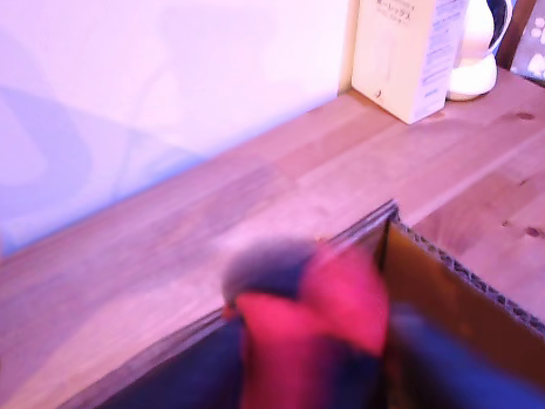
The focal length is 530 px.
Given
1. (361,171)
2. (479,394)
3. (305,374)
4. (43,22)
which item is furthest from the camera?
(361,171)

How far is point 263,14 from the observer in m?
0.45

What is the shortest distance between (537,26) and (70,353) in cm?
56.9

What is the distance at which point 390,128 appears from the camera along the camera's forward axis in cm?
54.1

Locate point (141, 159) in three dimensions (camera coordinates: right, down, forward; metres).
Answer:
(-0.114, -0.039, 0.466)

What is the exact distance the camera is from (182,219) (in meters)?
0.46

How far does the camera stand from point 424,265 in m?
0.21

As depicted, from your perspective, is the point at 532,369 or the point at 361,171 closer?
the point at 532,369

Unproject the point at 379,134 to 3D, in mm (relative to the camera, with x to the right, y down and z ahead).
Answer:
(109, -72, 533)

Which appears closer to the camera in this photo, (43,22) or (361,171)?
(43,22)

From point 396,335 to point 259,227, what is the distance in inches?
13.12

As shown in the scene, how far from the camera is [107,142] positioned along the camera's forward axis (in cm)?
43.4

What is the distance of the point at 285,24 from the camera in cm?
47.2

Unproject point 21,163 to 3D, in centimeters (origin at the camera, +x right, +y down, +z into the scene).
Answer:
(-18.4, -3.0, 40.2)

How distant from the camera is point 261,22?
456 mm

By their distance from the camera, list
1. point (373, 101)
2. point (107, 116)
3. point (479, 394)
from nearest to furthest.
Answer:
point (479, 394) < point (107, 116) < point (373, 101)

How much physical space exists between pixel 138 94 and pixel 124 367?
0.21m

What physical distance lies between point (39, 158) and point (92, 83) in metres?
0.07

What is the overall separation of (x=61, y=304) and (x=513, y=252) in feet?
1.16

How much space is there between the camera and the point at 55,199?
438mm

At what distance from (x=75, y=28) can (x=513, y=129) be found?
1.371ft

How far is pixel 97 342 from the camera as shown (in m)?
0.38

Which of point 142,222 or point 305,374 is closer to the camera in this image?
point 305,374
